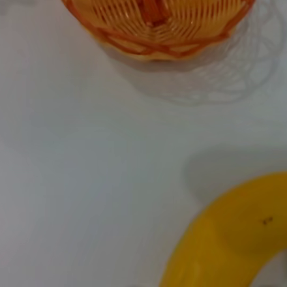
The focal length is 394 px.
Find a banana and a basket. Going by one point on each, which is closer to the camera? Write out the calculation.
Banana: at (235, 235), depth ≈ 18.9 cm
Basket: at (158, 6), depth ≈ 27.4 cm
Comparison: 18.9 < 27.4
Closer to the camera: banana
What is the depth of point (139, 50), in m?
0.226
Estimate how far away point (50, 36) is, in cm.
28.0
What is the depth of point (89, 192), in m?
0.228
